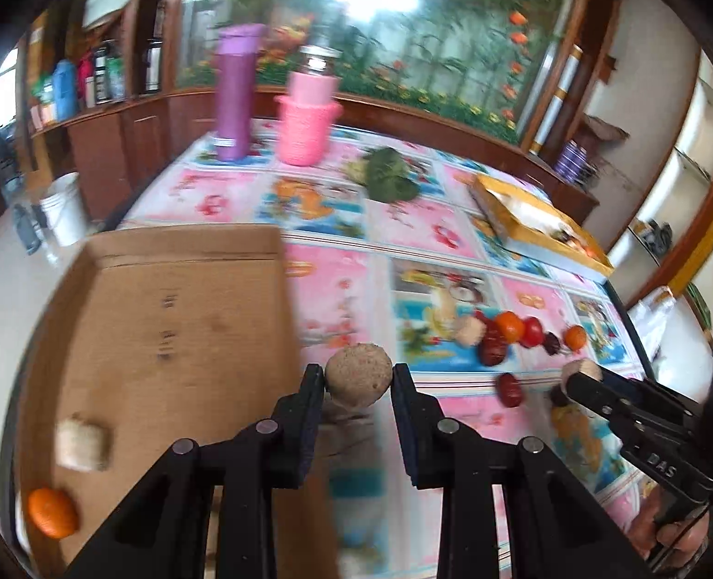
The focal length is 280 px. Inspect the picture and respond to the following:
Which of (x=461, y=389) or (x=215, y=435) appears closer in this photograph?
(x=215, y=435)

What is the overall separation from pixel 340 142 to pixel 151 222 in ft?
1.167

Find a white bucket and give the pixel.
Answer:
[63,208]

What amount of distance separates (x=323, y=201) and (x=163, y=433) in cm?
30.1

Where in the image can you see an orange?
[52,513]

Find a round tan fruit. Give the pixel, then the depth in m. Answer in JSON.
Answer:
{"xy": [357, 373], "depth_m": 0.109}

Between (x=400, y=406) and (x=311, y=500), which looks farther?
(x=311, y=500)

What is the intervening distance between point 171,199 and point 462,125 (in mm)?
1304

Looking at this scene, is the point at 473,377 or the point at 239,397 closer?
the point at 239,397

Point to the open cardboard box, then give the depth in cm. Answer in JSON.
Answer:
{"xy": [173, 319], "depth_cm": 18.6}

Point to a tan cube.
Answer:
(82, 443)

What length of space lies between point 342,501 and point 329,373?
96mm

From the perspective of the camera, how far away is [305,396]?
0.310 feet

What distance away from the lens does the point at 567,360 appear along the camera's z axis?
253mm

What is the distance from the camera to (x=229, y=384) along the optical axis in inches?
6.57

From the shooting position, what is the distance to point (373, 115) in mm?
1060

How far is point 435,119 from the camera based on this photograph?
1.077 m

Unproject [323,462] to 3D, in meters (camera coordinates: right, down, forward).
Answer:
(-0.020, 0.107, 0.151)

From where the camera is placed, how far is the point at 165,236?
205 mm

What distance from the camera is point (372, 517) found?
0.429 feet

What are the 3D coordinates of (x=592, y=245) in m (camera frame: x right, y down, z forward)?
(0.497, -0.097, 0.441)

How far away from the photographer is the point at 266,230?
0.228m
